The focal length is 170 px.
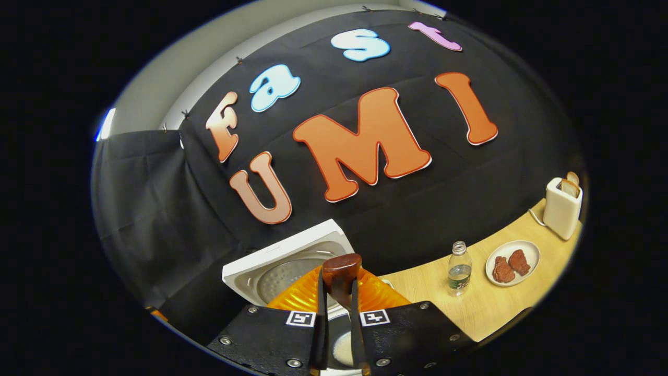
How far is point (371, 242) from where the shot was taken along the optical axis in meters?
0.569

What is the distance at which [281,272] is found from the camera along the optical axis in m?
0.224

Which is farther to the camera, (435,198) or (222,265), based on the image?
(222,265)

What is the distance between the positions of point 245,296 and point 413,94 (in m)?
0.695

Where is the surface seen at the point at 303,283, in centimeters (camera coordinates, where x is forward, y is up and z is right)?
(10.5, -7.7, -2.4)

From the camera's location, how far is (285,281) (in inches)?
9.02

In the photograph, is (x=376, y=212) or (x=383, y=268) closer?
(x=376, y=212)

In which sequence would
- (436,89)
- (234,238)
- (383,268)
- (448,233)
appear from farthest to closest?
(234,238), (383,268), (448,233), (436,89)

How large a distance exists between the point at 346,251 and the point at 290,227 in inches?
17.94

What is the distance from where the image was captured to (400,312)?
61 mm

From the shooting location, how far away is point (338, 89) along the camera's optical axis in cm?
44.1

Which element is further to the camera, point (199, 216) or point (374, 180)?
point (199, 216)

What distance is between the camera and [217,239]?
0.670 metres

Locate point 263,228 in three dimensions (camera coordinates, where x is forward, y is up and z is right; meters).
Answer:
(0.706, -0.193, -0.339)

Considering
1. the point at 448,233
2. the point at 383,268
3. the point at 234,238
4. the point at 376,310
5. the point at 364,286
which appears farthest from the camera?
the point at 234,238

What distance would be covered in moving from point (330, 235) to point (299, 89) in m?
0.548

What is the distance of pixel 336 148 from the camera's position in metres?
0.494

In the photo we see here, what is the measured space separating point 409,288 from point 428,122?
0.604m

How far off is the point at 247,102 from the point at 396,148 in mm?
622

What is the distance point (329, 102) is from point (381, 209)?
1.389ft

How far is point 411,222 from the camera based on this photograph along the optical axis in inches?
20.14

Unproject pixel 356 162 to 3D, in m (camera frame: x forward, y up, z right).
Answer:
(0.493, 0.101, 0.059)

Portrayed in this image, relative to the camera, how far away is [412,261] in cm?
55.2
